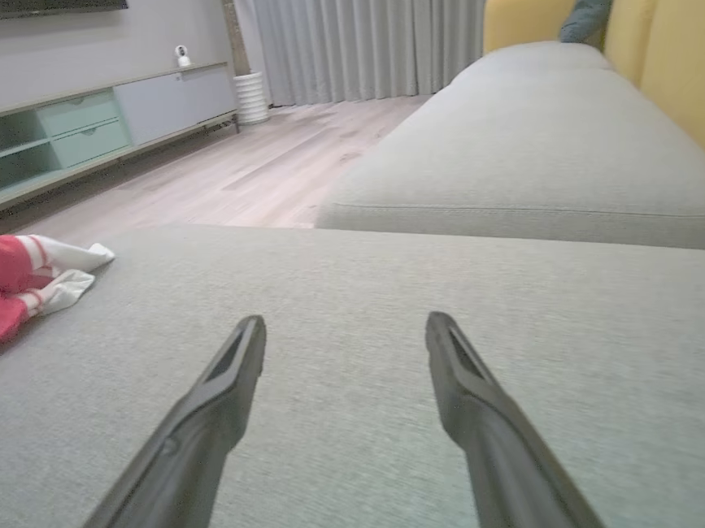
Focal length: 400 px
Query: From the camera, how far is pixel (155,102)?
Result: 95.2 inches
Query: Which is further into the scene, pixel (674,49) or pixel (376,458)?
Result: Pixel (674,49)
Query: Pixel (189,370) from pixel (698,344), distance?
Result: 11.0 inches
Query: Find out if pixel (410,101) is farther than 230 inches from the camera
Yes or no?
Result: No
